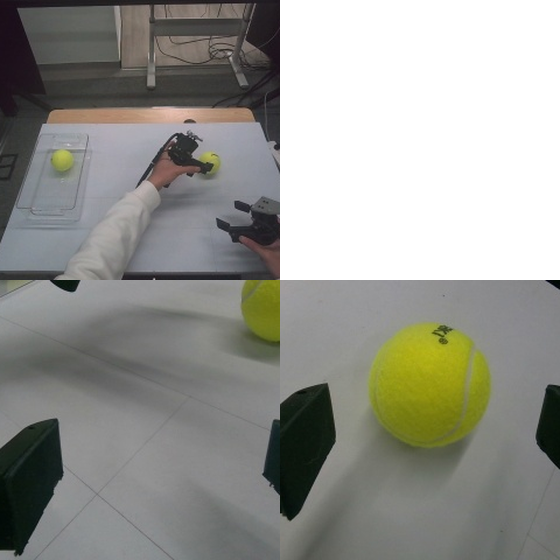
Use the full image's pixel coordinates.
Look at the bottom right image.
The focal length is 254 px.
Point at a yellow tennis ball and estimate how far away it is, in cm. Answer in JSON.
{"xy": [429, 384], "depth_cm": 11.2}
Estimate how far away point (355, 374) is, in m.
0.174
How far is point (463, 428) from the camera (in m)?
0.128
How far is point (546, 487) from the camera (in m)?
0.171
